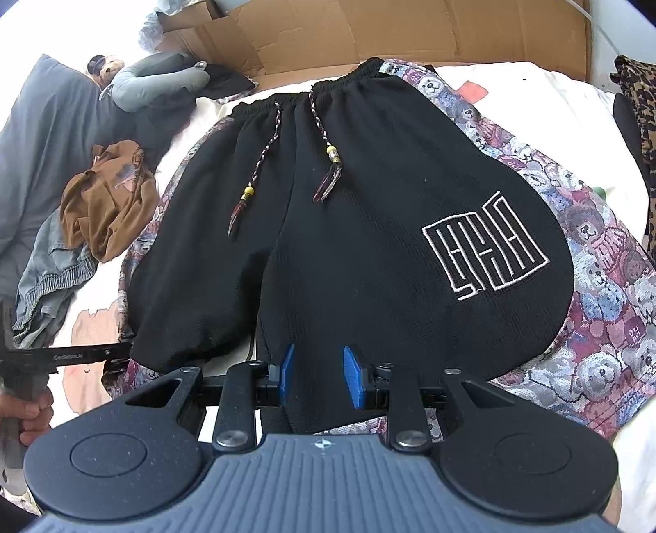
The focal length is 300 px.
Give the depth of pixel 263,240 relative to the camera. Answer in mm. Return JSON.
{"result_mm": 305}
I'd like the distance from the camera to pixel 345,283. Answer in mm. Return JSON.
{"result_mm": 243}
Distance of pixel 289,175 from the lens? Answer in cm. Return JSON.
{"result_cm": 34.2}
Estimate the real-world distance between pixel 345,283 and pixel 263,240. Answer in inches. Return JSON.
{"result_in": 4.3}
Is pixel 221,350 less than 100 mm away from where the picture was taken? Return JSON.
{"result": false}
